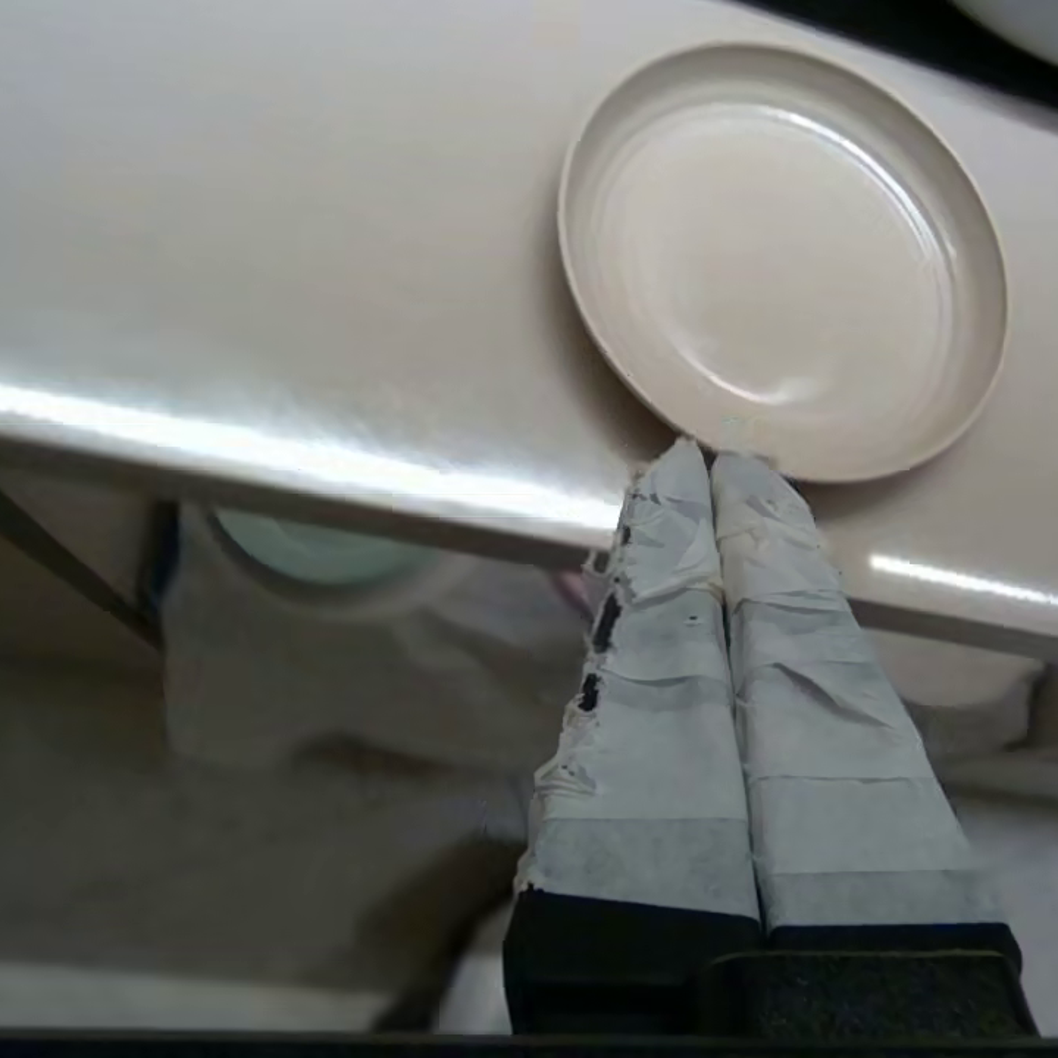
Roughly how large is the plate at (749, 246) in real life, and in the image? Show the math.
Actual size ≈ 19.5 cm
Endpoints: (566, 175), (1002, 344)
Apparent size = √((1002 − 566)² + (344 − 175)²) = 468 px
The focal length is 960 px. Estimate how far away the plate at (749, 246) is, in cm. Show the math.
Distance = focal length × actual size / apparent size = 960 × 19.5 / 468 = 40.0 cm
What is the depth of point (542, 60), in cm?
40.1
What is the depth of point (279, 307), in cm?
34.6
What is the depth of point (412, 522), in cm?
34.4
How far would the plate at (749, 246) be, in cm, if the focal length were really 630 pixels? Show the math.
Distance = focal length × actual size / apparent size = 630 × 19.5 / 468 = 26.2 cm
